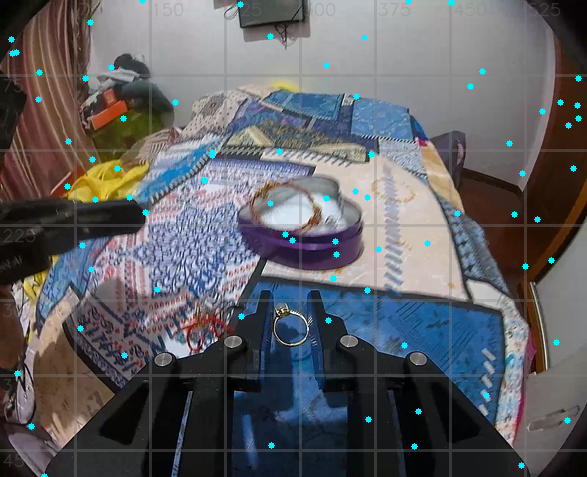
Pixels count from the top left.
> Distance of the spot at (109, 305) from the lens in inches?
about 5.7 inches
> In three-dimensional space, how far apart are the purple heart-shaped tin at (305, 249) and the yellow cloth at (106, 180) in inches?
about 28.8 inches
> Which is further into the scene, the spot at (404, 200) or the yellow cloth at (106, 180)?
the yellow cloth at (106, 180)
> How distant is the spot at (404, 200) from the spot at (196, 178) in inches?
about 11.2 inches
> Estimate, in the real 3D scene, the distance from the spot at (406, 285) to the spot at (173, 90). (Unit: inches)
about 75.6 inches
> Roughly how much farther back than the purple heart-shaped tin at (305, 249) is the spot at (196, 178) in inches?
about 6.0 inches
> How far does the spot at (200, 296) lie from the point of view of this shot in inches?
about 6.6 inches
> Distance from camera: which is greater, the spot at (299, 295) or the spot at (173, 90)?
the spot at (173, 90)
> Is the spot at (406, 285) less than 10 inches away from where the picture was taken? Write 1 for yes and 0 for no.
1
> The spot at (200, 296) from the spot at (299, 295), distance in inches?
about 3.1 inches
